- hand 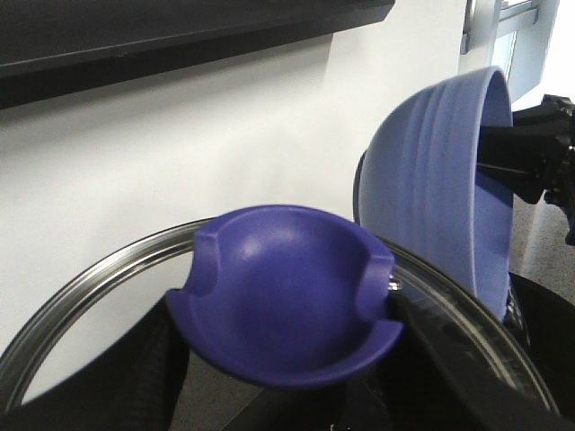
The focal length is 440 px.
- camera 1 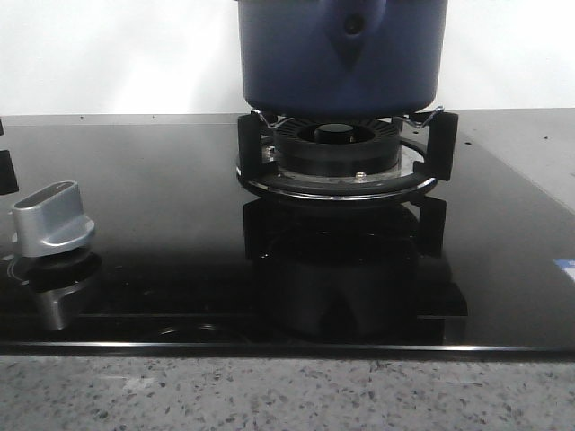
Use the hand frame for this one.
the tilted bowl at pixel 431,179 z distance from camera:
21 centimeters.
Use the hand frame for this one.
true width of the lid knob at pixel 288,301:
6 centimeters.
